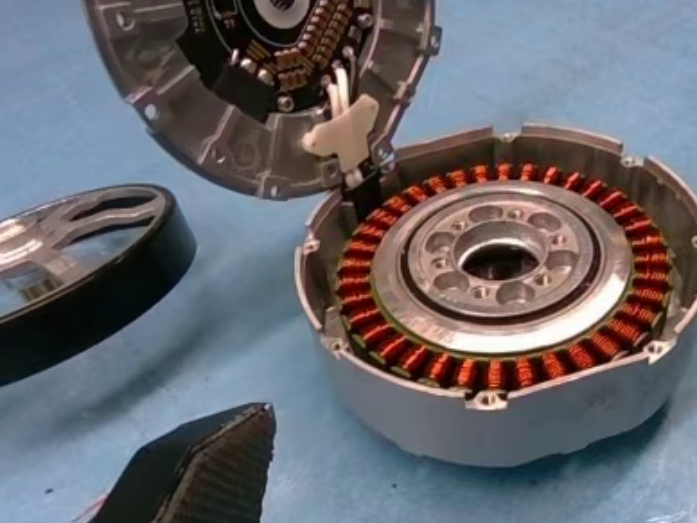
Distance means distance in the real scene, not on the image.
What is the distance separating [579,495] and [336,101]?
113 millimetres

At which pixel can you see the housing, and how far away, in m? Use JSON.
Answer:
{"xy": [502, 290], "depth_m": 0.157}

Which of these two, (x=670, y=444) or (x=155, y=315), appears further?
(x=155, y=315)

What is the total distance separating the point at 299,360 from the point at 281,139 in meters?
0.060

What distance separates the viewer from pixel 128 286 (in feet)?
0.614

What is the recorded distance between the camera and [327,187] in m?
0.188

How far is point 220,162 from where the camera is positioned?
16.7cm

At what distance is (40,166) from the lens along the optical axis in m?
0.288

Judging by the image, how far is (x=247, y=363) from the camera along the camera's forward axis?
0.198 m

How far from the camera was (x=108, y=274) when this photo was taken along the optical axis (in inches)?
7.23

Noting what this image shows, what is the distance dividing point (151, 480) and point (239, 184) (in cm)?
10.4

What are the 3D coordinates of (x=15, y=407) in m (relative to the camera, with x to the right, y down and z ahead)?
(-0.091, 0.041, 0.204)

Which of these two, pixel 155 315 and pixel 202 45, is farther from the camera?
pixel 155 315

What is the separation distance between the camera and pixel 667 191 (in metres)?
0.167

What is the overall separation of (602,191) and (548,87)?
0.101m

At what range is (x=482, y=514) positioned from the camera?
152 mm

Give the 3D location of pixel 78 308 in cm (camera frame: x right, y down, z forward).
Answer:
(-6.5, 1.2, 18.0)

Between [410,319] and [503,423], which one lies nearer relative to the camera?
[503,423]
